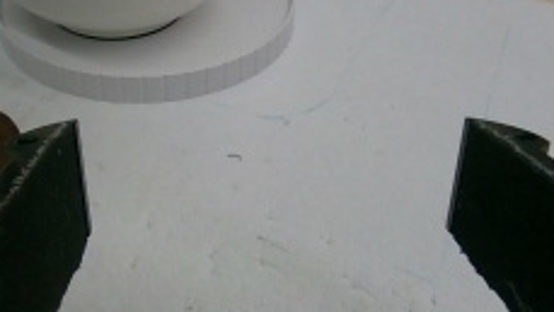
Estimate the camera's range to the spot at (8, 247). Answer in a sentence.
=> From the lens, the spot at (8, 247) is about 7 centimeters away.
Tell me if the spot at (1, 141) is beyond 10 centimeters from the camera.
=> yes
What's the z-distance of the spot at (489, 141) from the camera? Answer in a sentence.
=> The photo places the spot at (489, 141) at a depth of 10 centimeters.
What is the depth value of the spot at (27, 64)? Tell me briefly.
=> The depth at the spot at (27, 64) is 25 centimeters.
What's the distance from my viewpoint to the spot at (410, 6)? Tell me briefly.
=> The spot at (410, 6) is at a depth of 34 centimeters.
